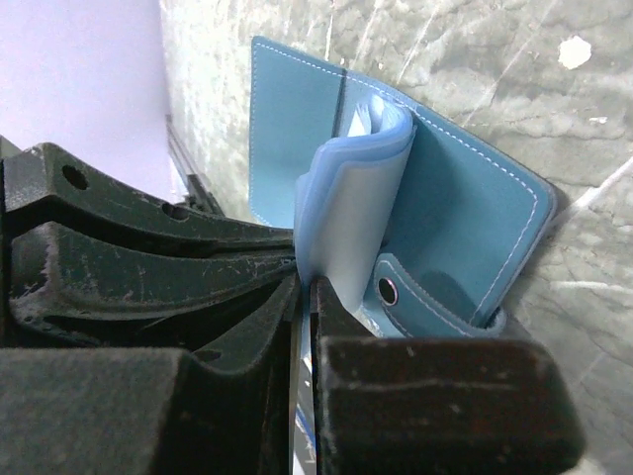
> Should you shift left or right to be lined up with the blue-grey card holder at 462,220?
Right
